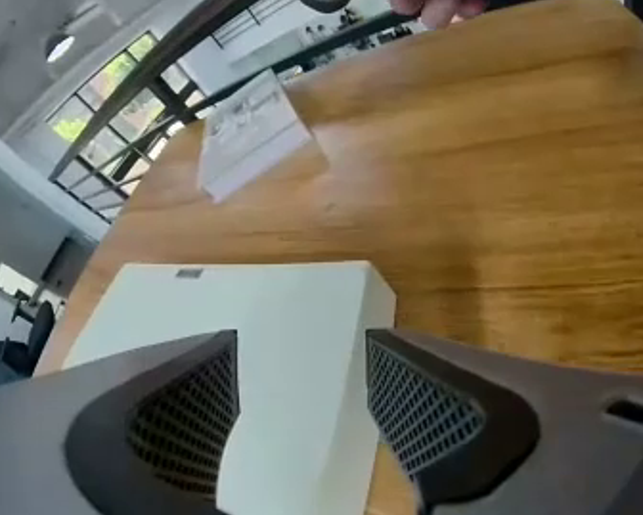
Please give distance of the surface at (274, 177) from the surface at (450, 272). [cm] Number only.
24.1
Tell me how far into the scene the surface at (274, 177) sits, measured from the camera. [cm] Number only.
34.6
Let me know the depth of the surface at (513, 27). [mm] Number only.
250
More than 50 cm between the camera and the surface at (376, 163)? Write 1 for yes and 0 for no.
0
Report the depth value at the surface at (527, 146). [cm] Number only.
19.5
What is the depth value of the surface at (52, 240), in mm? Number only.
4044
